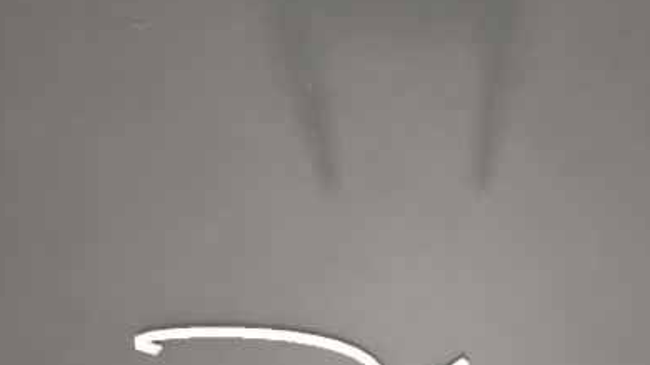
Query: I'd like to know the distance between the spot at pixel (112, 322) and the spot at pixel (414, 44). I need it in cm. Round it.
Result: 23 centimeters.
Query: I need to know if the spot at pixel (630, 90) is closer than 40 centimeters to the camera. Answer yes or no.
Result: Yes.
Query: Need the farther of the spot at pixel (414, 44) and the spot at pixel (64, 314) from the camera.
Result: The spot at pixel (64, 314).
Query: In this picture, how far from the camera is the spot at pixel (224, 210) (cm)? Round it.
Result: 25 centimeters.
Query: What's nearer the camera in this picture, the spot at pixel (112, 322) or the spot at pixel (455, 252)?
Result: The spot at pixel (455, 252).
Query: What's the depth of the spot at pixel (359, 349) in this frame (cm)? Round it.
Result: 23 centimeters.
Query: What distance is there between the spot at pixel (455, 252) and the spot at pixel (64, 314) (cm)? Round it.
Result: 23 centimeters.
